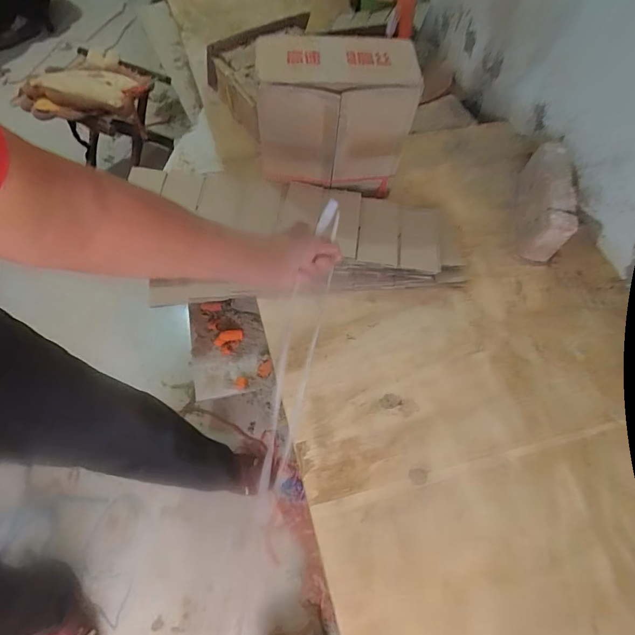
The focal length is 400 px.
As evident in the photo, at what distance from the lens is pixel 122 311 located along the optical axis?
1040 mm

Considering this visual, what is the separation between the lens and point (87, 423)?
555 mm

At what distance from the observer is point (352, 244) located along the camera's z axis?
0.789 metres

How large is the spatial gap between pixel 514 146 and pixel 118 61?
3.724 feet

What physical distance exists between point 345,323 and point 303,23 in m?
0.840

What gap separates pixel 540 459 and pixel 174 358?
2.888 feet

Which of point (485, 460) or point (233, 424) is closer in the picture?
point (485, 460)

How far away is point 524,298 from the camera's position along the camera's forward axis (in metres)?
0.810

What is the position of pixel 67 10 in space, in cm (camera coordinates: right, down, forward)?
(-99.2, -121.8, 158.6)

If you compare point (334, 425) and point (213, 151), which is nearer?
point (334, 425)

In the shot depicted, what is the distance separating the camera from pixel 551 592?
1.831 ft

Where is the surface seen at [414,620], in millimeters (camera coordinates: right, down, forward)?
(133, 416, 548)

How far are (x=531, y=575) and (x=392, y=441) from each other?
0.852ft

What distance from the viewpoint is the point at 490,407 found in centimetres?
69.9

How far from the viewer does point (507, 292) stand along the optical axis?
819mm

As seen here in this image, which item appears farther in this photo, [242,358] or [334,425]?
[242,358]

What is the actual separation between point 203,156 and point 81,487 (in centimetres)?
92.9

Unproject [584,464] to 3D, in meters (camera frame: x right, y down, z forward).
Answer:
(0.435, 0.241, 0.653)

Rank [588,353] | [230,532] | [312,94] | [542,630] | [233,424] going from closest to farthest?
[542,630], [312,94], [588,353], [230,532], [233,424]

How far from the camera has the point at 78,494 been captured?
954 mm

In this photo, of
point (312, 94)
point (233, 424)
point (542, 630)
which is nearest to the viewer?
point (542, 630)

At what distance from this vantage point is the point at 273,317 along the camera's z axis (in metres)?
0.785

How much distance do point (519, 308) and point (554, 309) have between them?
7.0 cm
